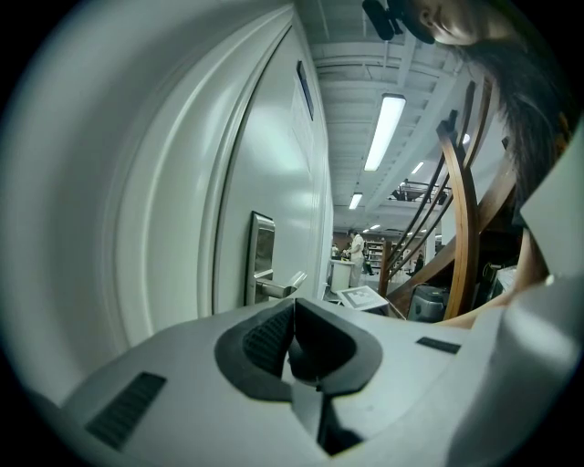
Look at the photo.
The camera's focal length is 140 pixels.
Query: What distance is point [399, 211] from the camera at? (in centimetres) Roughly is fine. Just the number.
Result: 361
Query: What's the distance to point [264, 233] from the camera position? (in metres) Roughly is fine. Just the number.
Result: 0.23
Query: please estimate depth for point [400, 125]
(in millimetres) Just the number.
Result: 1119
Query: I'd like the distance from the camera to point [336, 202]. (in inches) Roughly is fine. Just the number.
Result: 147
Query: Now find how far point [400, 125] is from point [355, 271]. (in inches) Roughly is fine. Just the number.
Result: 108
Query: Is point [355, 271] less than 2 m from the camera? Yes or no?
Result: No.
